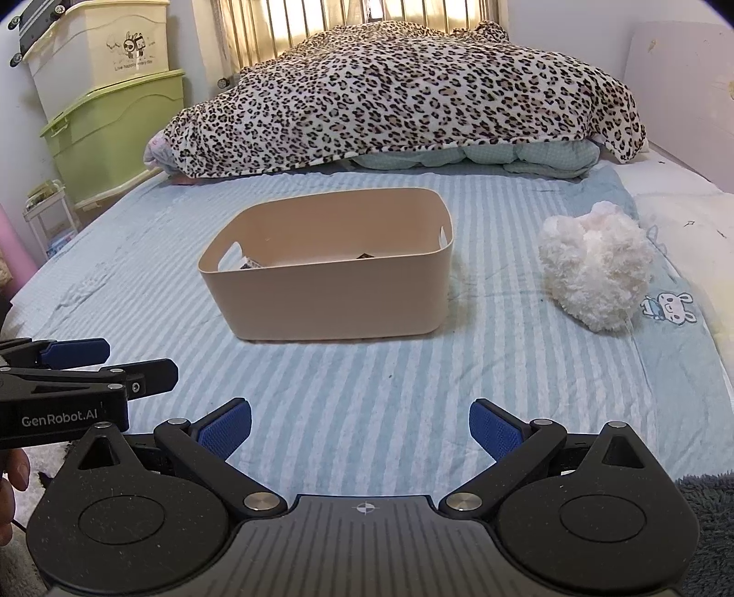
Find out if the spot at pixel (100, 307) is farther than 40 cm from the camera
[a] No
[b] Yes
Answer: [b] Yes
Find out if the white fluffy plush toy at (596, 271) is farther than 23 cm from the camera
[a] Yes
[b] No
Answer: [a] Yes
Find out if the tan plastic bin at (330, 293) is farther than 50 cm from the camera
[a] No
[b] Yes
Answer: [a] No
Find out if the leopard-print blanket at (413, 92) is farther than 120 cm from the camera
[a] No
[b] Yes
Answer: [a] No
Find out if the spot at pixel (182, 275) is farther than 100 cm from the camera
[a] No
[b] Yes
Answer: [a] No
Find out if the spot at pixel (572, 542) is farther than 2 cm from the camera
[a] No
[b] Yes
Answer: [b] Yes
